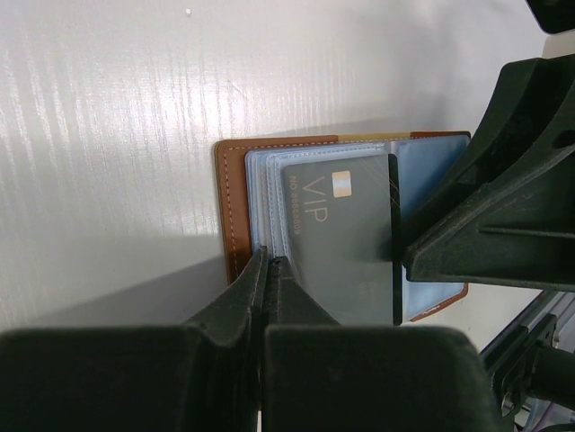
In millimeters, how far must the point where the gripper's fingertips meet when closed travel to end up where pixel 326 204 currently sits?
34

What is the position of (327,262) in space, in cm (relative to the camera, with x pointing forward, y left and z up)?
(15.3, -1.6, -1.8)

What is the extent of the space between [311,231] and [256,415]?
8.2 centimetres

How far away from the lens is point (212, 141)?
0.137 metres

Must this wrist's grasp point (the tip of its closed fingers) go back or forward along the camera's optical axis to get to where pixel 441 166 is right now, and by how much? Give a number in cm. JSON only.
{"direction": "forward", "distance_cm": 3.1}

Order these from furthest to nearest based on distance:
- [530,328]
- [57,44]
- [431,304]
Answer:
[530,328], [431,304], [57,44]

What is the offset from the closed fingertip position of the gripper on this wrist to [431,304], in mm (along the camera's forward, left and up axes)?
(38, -82, -26)

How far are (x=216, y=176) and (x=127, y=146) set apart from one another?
35mm

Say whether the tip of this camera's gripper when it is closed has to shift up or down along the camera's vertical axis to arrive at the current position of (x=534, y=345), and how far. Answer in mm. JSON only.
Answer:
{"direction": "down", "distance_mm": 134}

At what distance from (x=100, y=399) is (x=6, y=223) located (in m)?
0.096

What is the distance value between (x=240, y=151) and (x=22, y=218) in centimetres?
7.6

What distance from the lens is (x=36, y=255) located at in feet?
0.342

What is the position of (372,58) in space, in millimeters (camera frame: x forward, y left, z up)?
(194, -46, 90)

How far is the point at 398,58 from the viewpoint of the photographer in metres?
0.209

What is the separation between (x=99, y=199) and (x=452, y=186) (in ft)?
0.493

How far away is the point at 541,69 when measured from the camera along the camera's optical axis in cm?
16.8

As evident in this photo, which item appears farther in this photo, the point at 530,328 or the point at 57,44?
the point at 530,328

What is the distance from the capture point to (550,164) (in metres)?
0.135

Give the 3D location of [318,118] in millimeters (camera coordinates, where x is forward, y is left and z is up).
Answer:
(172, -14, 50)

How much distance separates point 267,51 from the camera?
0.150 m

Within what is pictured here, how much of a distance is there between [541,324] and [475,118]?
0.330m

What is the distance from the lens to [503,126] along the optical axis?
6.62 inches

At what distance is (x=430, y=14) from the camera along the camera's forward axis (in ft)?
0.745

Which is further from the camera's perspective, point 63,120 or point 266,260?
point 266,260

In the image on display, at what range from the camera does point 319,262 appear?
151mm

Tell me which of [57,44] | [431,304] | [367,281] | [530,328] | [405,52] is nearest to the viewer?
[57,44]

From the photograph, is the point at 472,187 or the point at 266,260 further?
the point at 472,187
